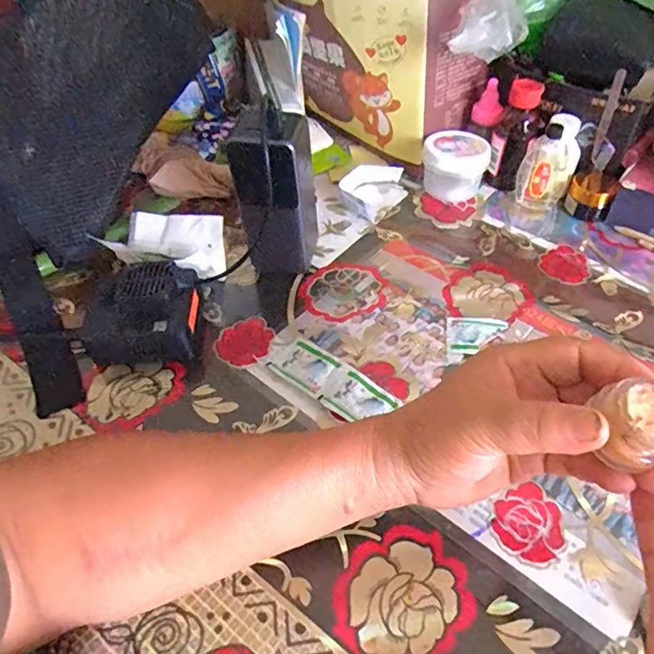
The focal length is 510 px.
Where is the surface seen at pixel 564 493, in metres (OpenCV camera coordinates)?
(0.155, 0.108, 0.315)

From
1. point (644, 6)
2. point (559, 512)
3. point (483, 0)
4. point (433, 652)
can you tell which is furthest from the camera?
point (644, 6)

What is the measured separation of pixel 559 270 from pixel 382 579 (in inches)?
12.17

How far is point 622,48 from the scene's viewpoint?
0.460 metres

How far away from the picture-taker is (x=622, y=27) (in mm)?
451

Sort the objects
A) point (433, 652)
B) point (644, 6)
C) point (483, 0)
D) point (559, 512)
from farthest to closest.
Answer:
point (644, 6) > point (483, 0) > point (559, 512) > point (433, 652)

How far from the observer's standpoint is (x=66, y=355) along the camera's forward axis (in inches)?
16.64

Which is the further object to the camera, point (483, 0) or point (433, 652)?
point (483, 0)

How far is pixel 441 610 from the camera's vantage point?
0.914ft

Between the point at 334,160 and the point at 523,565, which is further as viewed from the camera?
the point at 334,160

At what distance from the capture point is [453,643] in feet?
0.878

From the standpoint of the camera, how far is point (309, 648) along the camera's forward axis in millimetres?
273

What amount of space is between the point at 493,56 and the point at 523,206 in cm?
15.5

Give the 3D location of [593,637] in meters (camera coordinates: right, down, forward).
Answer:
(0.145, 0.168, 0.262)

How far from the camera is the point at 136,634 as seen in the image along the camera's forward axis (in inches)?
11.18

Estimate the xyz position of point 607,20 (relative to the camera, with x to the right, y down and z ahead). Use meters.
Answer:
(0.265, -0.288, 0.451)

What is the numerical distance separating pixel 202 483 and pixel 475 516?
168 mm

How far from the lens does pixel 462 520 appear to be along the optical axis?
308 mm

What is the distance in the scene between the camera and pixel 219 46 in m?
0.589

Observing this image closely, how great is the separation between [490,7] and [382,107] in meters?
0.153

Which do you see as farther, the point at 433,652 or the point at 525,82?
the point at 525,82

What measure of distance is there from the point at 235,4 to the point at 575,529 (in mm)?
626

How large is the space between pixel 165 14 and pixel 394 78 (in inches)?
10.29
